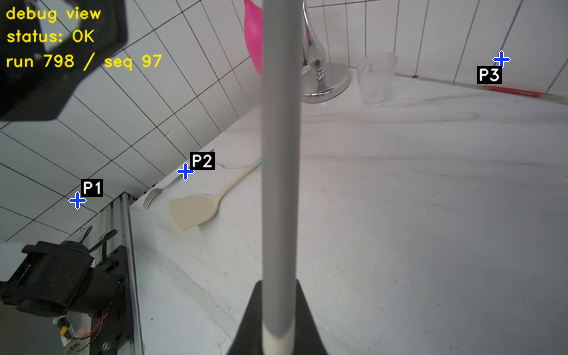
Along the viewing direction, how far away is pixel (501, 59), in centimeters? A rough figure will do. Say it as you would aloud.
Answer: thirty-five centimetres
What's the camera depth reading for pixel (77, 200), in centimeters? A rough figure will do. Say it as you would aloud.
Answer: fifty-four centimetres
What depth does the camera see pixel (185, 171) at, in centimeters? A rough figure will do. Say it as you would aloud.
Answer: fifty-four centimetres
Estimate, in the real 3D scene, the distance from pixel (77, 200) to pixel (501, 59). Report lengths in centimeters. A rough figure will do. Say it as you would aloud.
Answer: ninety-eight centimetres
